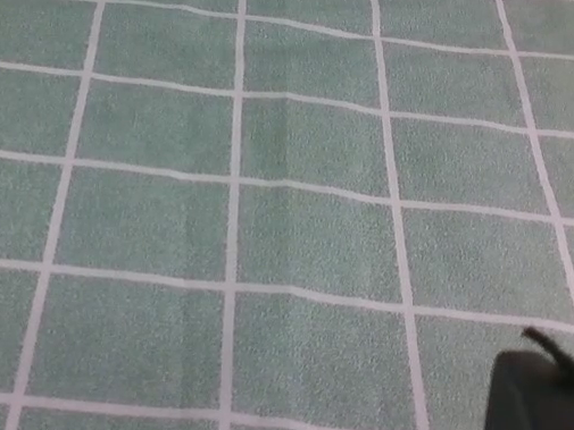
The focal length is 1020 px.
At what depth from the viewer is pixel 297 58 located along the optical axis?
333 millimetres

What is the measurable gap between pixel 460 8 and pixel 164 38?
11.2 cm

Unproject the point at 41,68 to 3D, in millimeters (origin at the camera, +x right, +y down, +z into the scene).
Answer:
(-75, -45, 306)

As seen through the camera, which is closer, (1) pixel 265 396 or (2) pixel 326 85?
(1) pixel 265 396

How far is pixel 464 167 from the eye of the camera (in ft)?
1.025

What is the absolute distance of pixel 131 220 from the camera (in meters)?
0.272

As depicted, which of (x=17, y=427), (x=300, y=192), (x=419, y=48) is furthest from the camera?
(x=419, y=48)

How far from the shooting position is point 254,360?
250 mm

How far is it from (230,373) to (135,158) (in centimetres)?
7.5

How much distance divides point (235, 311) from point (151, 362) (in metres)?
0.027

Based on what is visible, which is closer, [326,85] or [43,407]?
[43,407]

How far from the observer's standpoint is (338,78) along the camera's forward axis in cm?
33.0

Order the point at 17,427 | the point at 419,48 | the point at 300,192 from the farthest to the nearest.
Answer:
the point at 419,48 → the point at 300,192 → the point at 17,427

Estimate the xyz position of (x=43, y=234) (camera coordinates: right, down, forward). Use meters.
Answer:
(-0.063, 0.005, 0.263)

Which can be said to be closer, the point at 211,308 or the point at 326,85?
the point at 211,308

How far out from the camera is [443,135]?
32.1 cm

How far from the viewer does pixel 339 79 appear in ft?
1.082

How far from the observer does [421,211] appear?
29.6 cm

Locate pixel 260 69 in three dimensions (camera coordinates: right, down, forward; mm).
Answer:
(-8, -46, 326)

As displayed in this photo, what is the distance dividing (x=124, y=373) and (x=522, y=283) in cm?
11.3

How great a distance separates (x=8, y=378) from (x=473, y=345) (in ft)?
0.380

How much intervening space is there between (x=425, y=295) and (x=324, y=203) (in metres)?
0.039

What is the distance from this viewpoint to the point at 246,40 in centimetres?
33.4
